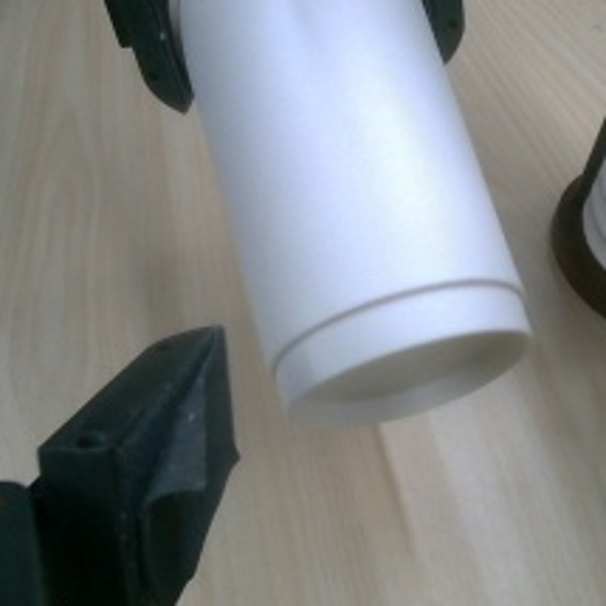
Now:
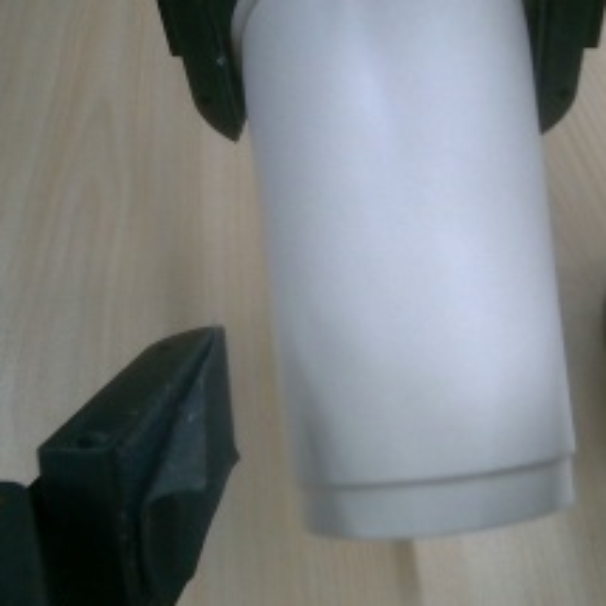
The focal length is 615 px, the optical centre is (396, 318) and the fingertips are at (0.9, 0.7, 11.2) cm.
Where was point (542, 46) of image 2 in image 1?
out of view
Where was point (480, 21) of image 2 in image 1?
out of view
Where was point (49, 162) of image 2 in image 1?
[23, 166]
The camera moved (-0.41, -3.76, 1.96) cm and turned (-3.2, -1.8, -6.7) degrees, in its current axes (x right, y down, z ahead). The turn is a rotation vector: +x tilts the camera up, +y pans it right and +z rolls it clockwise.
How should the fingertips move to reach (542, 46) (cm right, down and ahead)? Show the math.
Match in image 1: out of view, so can't triangulate
Estimated depth ≈ 13.4 cm
Right of the camera = (x - centre x) × depth / focal length = (542 - 396) × 13.4 / 615 = 3.2 cm
Down from the camera = (y - centre y) × depth / focal length = (46 - 318) × 13.4 / 615 = -5.9 cm
From the fingertips = (right, down, depth) - fingertips = (3.2, -5.9, 13.4) - (0.9, 0.7, 11.2) = (2.3, -6.6, 2.2) cm
Between the fingers? no
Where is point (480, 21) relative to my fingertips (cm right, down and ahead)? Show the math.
Match in image 1: out of view, so can't triangulate
Estimated depth ≈ 11.4 cm
Right of the camera = (x - centre x) × depth / focal length = (480 - 396) × 11.4 / 615 = 1.6 cm
Down from the camera = (y - centre y) × depth / focal length = (21 - 318) × 11.4 / 615 = -5.5 cm
From the fingertips = (right, down, depth) - fingertips = (1.6, -5.5, 11.4) - (0.9, 0.7, 11.2) = (0.7, -6.2, 0.2) cm
Between the fingers? no
